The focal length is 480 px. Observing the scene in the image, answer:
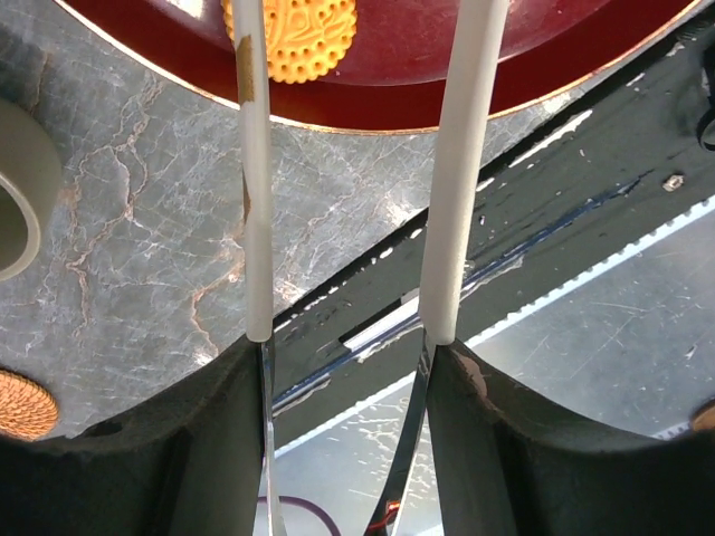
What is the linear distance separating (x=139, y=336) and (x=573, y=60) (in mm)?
277

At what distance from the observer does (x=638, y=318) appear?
37.4 centimetres

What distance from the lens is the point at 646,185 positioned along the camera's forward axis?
0.278 metres

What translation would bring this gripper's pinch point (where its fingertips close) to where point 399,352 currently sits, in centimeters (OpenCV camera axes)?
(3.3, 4.2, 20.1)

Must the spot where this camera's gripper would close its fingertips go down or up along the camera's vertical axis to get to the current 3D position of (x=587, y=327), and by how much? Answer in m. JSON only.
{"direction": "down", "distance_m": 0.027}

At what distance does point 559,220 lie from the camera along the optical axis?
0.289 m

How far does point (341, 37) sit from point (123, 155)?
0.361 ft

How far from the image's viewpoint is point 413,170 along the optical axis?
246mm

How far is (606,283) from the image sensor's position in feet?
1.101

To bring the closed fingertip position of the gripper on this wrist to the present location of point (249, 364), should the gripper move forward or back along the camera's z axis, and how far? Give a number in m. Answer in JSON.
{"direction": "back", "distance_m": 0.044}

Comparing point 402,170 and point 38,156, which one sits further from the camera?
point 402,170

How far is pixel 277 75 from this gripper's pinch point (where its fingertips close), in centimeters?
10.5

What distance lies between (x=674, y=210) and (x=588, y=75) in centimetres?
14.9

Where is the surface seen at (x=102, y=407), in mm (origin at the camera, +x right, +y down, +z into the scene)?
(-184, 100, 344)

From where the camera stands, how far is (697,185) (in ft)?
0.935

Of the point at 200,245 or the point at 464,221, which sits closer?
the point at 464,221

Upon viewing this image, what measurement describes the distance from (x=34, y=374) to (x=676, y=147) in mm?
409

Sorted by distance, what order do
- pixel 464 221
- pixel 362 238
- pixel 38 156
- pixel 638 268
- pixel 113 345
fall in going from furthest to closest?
pixel 638 268, pixel 113 345, pixel 362 238, pixel 38 156, pixel 464 221

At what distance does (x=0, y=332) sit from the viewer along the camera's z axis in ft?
0.908

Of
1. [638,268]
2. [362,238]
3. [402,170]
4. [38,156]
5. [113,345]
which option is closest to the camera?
[38,156]

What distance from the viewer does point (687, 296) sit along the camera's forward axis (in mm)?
365

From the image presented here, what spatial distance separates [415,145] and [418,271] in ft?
0.293

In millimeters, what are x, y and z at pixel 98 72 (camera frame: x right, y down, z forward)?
(-102, -77, 188)

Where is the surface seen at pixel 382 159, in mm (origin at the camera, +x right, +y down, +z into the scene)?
(12, -54, 239)

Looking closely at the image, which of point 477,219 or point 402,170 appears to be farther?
point 477,219

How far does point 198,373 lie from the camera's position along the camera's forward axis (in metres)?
0.100

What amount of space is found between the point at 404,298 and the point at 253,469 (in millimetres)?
215
